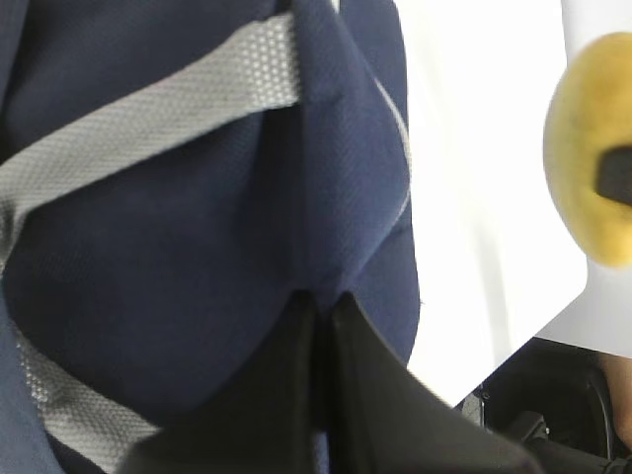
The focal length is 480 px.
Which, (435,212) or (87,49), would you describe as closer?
(87,49)

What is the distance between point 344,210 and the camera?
0.11 meters

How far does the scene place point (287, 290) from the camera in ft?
0.42

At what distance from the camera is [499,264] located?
613mm

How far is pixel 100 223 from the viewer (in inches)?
4.82

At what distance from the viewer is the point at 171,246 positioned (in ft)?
0.41

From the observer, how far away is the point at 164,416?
133mm

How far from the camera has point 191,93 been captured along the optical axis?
4.21 inches

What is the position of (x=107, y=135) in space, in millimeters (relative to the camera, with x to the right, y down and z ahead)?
(-47, -19, 110)

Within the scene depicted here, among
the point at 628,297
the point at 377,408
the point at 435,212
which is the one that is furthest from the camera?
the point at 628,297

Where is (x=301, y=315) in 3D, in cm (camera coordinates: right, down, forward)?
(-0.3, 2.0, 10.2)

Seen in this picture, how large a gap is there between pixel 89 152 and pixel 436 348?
0.48m

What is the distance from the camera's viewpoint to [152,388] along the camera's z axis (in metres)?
0.13

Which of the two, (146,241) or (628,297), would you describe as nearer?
(146,241)

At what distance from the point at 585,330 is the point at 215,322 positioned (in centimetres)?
85.1

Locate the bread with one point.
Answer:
(584, 168)

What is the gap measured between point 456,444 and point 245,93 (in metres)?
0.08

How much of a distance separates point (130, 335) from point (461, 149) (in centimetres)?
49.9
